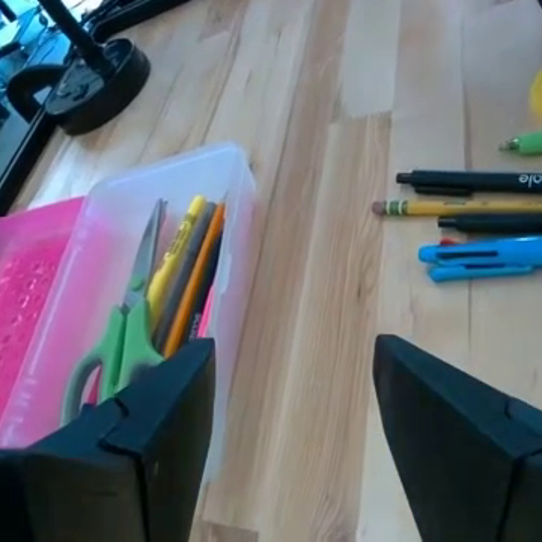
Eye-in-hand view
From the camera's view, does putting your hand on the right side of the green-handled scissors at column 124, row 354 and pushing move the green-handled scissors at column 124, row 354 toward the black pen at column 435, row 182?
A: no B: yes
Answer:
A
Seen from the wrist camera, if the arm fetches the pencil at column 184, row 307 and brings it back to the gripper's starting point, is the trip out a move to the left?
A: no B: yes
Answer:
B
If you numbered the pencil at column 184, row 307 and the black pen at column 435, row 182 from right to left, which would get number 1: the pencil at column 184, row 307 or the black pen at column 435, row 182?
A: the black pen B: the pencil
Answer:
A
If this photo were flipped upside down, would the green-handled scissors at column 124, row 354 appear above the black pen at column 435, row 182?
A: yes B: no
Answer:
A
